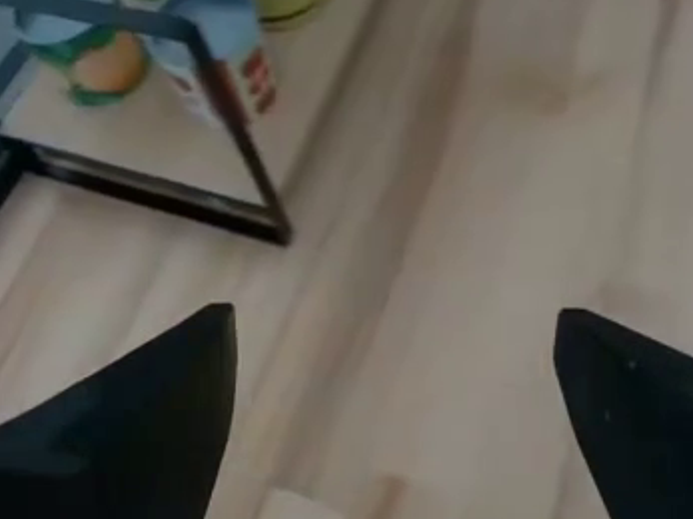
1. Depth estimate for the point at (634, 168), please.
39.3 cm
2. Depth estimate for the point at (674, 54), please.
42.6 cm
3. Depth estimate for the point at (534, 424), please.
33.7 cm
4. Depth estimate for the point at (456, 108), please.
42.8 cm
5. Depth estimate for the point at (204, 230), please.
41.2 cm
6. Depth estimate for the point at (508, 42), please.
44.8 cm
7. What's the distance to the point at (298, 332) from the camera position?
37.4 cm
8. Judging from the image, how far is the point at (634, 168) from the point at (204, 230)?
27.0 cm
